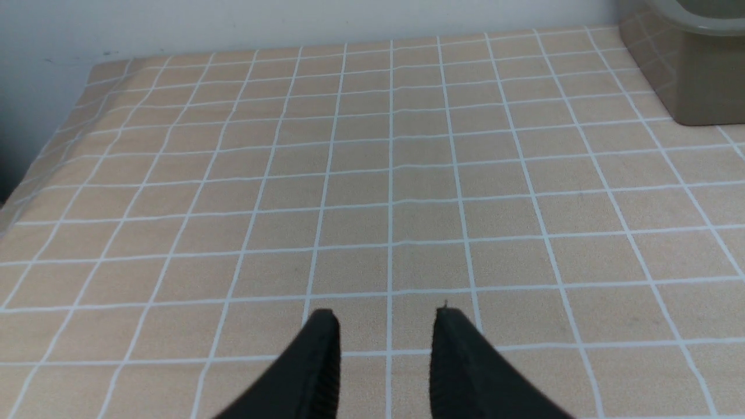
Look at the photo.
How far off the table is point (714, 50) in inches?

Its height is 2.7 in.

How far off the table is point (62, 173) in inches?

Its height is 0.0 in.

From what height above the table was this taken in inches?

The camera is at 9.3 in.

